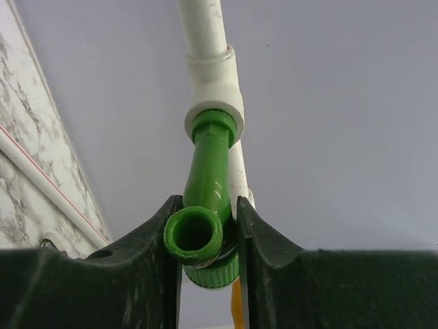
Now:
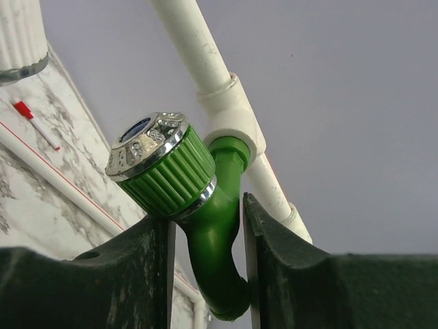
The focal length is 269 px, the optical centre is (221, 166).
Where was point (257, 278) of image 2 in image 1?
on the gripper
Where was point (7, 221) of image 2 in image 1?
out of view
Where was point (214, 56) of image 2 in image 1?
[217, 20]
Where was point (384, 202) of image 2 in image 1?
[315, 201]
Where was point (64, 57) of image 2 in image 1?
out of view
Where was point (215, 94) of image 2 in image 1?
[210, 63]
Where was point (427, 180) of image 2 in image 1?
[353, 188]
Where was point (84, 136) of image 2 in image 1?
[20, 72]
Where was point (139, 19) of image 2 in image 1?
out of view
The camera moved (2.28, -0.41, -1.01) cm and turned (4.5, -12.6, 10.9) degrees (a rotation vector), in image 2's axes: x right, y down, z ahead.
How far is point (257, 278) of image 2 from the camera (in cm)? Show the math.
Match in image 1: it moves with the camera, so can't triangulate
Depth ≈ 8.3 cm
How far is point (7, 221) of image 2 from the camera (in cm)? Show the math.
Match in image 1: out of view, so can't triangulate
Depth ≈ 38.8 cm
